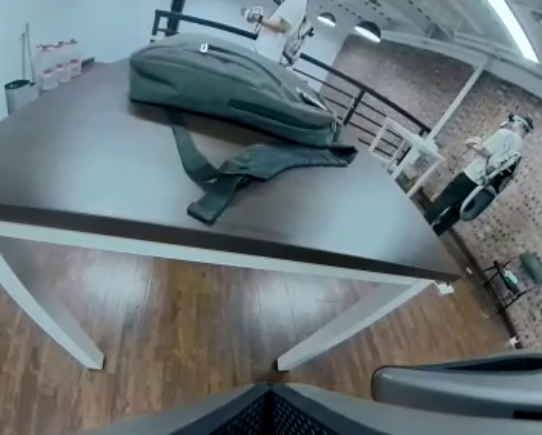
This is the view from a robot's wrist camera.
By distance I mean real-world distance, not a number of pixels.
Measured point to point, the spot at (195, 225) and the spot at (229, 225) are 35mm apart.
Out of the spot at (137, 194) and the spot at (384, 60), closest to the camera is the spot at (137, 194).
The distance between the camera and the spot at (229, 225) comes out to 240mm.
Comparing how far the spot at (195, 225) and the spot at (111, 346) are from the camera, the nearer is the spot at (195, 225).
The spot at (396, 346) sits 1114mm from the camera.
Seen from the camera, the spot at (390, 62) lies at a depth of 4594mm.
